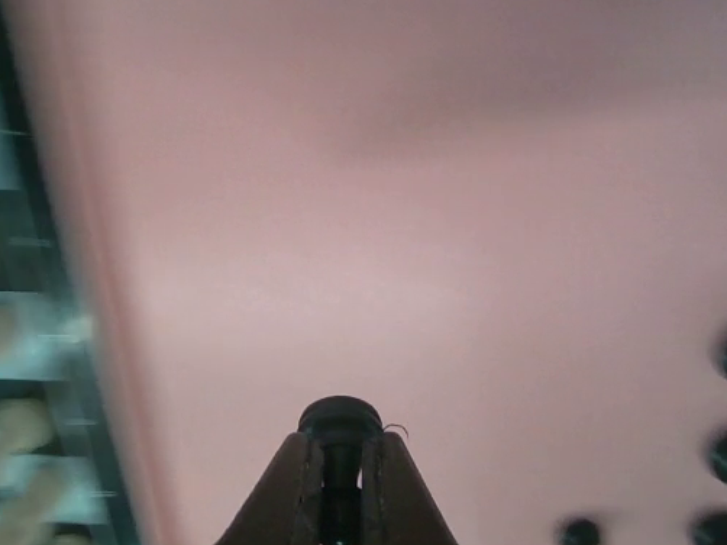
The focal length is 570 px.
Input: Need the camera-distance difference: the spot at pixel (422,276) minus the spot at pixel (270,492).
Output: Roughly 9.6 cm
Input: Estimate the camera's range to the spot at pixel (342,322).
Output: Roughly 17.5 cm
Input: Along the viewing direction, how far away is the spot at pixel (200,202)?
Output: Roughly 16.2 cm
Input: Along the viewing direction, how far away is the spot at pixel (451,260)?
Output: Roughly 16.4 cm
